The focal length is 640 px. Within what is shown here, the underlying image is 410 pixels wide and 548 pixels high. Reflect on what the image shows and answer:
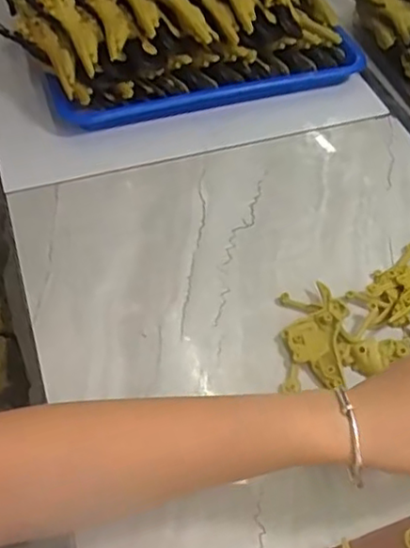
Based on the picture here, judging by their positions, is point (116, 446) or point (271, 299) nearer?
point (116, 446)

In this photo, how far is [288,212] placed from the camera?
57.4 cm

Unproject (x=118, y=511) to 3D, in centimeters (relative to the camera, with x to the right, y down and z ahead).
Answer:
(-4.6, 13.0, 34.9)

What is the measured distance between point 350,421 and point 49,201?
37.3 cm

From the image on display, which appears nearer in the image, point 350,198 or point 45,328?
point 45,328

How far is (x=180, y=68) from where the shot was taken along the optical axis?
64.0 centimetres

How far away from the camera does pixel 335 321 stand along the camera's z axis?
1.578 feet

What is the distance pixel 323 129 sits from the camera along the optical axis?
0.67 meters

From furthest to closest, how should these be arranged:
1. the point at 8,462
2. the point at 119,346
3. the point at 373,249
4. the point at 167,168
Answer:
the point at 167,168 > the point at 373,249 > the point at 119,346 > the point at 8,462

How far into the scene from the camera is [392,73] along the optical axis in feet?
2.25

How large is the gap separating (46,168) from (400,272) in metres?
0.34

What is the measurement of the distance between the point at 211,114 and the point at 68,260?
0.23m

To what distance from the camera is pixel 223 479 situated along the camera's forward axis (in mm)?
349

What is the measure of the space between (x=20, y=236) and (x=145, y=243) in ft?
0.36

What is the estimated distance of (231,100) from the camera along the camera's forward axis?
674 millimetres

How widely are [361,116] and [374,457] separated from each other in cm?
43.3

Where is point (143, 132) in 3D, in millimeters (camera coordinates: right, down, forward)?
(-59, -139, 656)

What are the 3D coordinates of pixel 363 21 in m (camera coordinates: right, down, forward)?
(0.180, -0.284, 0.724)

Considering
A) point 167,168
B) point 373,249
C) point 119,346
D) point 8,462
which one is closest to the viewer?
point 8,462

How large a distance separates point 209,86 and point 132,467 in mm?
439

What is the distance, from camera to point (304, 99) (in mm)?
692

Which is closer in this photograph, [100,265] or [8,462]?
[8,462]

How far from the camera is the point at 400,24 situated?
0.67 metres
